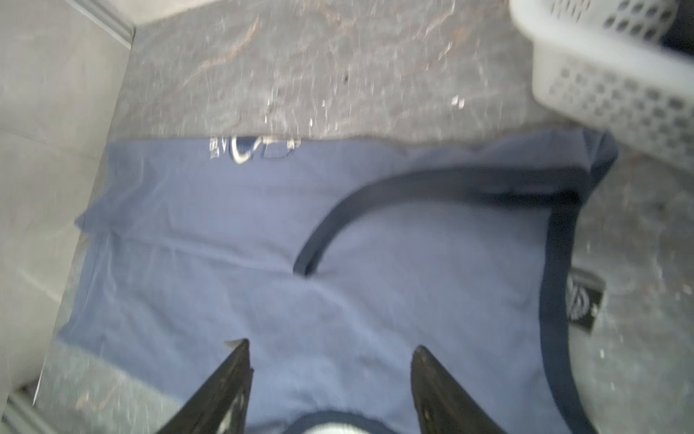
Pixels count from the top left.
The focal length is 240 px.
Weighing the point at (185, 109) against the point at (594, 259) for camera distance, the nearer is the point at (594, 259).
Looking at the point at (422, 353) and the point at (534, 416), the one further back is the point at (534, 416).
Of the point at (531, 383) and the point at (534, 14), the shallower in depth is the point at (534, 14).
